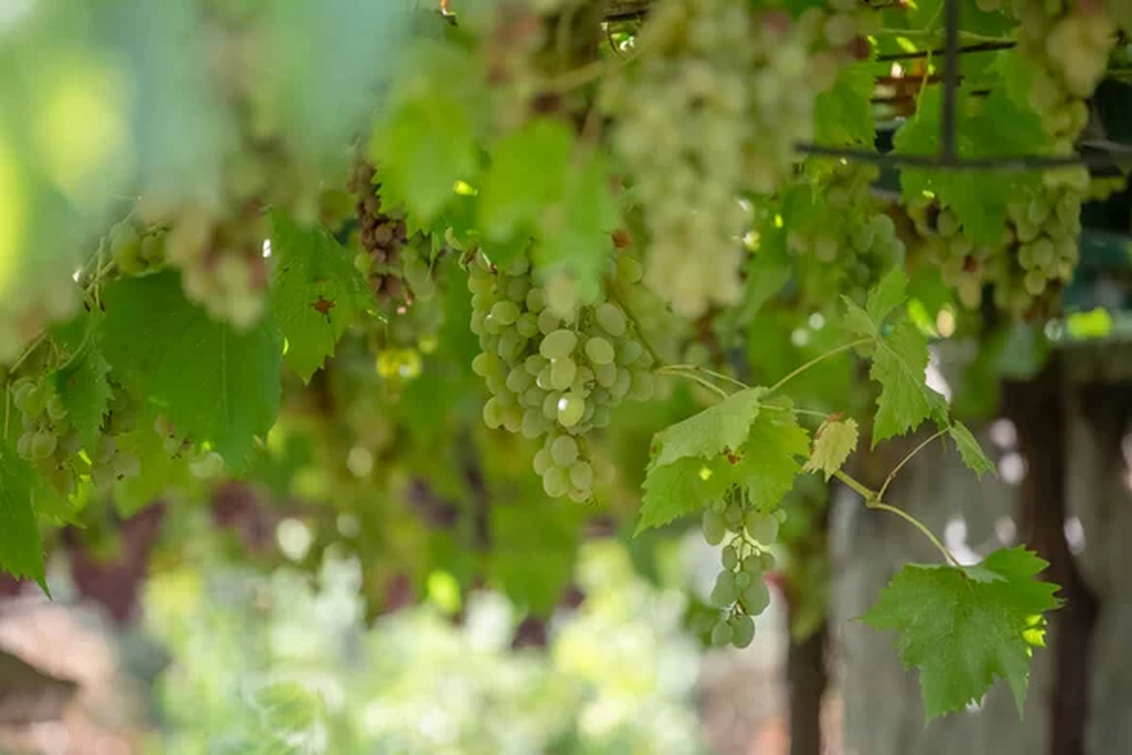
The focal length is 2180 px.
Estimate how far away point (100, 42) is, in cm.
89.1
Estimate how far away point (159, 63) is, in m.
0.894
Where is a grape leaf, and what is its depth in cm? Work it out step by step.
Pixel: (966, 625)
Opposite edges: (900, 650), (1057, 587)
Size in the image = √((1057 - 900)² + (650 - 587)²) = 169 px
Physical size ≈ 11.8 cm
Distance = focal length × physical size / size in the image = 2180 × 11.8 / 169 = 152.2 cm
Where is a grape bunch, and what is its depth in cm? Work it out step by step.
Pixel: (555, 369)
Opposite edges: (517, 259), (591, 493)
Size in the image = √((591 - 517)² + (493 - 259)²) = 245 px
Physical size ≈ 16.3 cm
Distance = focal length × physical size / size in the image = 2180 × 16.3 / 245 = 145.0 cm
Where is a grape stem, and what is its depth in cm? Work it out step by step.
Pixel: (898, 512)
Opposite edges: (834, 472), (961, 565)
Size in the image = √((961 - 834)² + (565 - 472)²) = 157 px
Physical size ≈ 11.1 cm
Distance = focal length × physical size / size in the image = 2180 × 11.1 / 157 = 154.1 cm
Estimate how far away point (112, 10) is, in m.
0.898
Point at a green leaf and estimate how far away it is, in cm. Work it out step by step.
Pixel: (193, 365)
Opposite edges: (106, 289), (268, 429)
Size in the image = √((268 - 106)² + (429 - 289)²) = 214 px
Physical size ≈ 14.5 cm
Distance = focal length × physical size / size in the image = 2180 × 14.5 / 214 = 147.7 cm
